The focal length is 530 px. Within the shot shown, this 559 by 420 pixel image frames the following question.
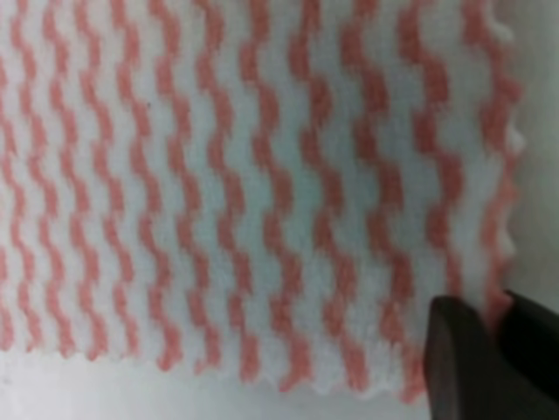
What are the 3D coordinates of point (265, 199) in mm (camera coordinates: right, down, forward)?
(-1, -7, 136)

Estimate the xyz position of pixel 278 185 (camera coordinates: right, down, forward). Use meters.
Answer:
(0.002, -0.010, 0.134)

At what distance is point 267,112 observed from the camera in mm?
132

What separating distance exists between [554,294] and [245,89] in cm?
8.5

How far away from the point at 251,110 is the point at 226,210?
2.7 centimetres

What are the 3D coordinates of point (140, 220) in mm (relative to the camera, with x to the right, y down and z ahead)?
(-36, -2, 150)

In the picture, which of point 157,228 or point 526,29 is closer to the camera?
point 526,29

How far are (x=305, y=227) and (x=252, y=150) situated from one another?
2.4 centimetres

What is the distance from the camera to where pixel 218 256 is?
0.471ft

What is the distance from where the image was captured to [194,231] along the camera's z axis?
0.14 metres

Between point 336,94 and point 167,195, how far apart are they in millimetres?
53

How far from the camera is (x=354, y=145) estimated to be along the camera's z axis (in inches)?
5.01

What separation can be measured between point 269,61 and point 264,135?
1.8cm

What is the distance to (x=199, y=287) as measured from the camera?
147 mm

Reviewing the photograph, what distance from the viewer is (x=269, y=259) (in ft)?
0.46

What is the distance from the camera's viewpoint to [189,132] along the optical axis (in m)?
0.14

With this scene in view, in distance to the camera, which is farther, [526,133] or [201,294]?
[201,294]

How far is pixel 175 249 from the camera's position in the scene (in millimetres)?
148

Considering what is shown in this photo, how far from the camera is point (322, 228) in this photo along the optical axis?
5.23 inches

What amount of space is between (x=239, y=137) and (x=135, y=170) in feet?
0.11

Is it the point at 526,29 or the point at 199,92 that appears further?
the point at 199,92
